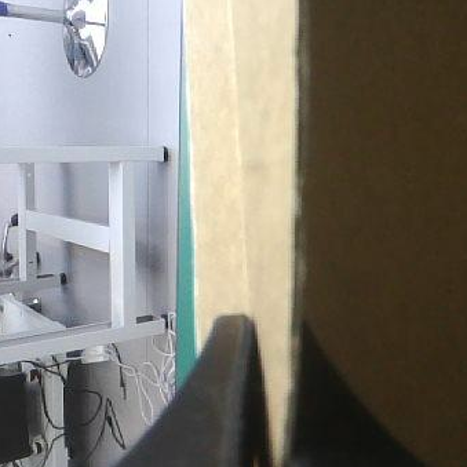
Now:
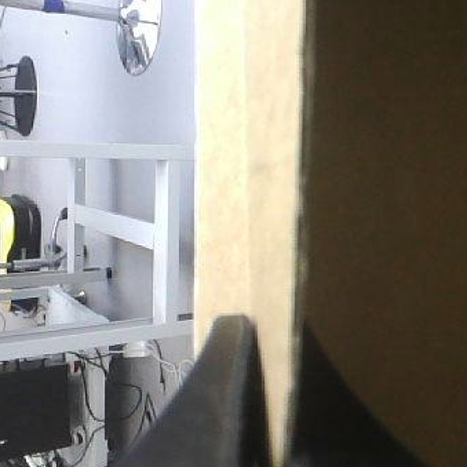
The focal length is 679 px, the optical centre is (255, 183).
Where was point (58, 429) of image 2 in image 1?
[16, 439]
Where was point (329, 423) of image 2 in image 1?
on the gripper
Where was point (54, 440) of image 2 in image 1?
[12, 451]
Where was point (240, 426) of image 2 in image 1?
on the gripper
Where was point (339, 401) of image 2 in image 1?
on the gripper
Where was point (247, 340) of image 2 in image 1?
on the gripper
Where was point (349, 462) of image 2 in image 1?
on the gripper
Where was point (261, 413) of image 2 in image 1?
on the gripper
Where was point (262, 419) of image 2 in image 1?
on the gripper
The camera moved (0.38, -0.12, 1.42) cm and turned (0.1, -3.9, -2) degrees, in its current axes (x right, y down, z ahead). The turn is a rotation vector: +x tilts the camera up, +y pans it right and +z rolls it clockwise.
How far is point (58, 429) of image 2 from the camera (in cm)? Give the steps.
Same point in image 1: (16, 439)
Lens distortion: small
With the camera's turn undone = (16, 439) rotated by (-0.1, 3.9, 2) degrees = (58, 427)
Parallax in y = 427 - 429 = -2 px, too small to triangulate
Depth by eye ≈ 357.4 cm
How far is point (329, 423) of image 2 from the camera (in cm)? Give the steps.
Same point in image 1: it moves with the camera, so can't triangulate
Depth by eye ≈ 8.1 cm
